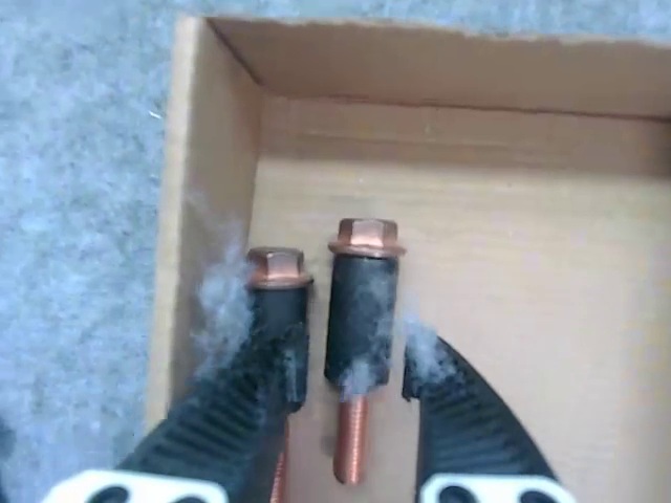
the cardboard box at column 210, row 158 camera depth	10 cm
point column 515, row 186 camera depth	14 cm
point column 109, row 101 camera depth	14 cm
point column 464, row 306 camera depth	14 cm
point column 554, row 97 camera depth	12 cm
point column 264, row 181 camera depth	14 cm
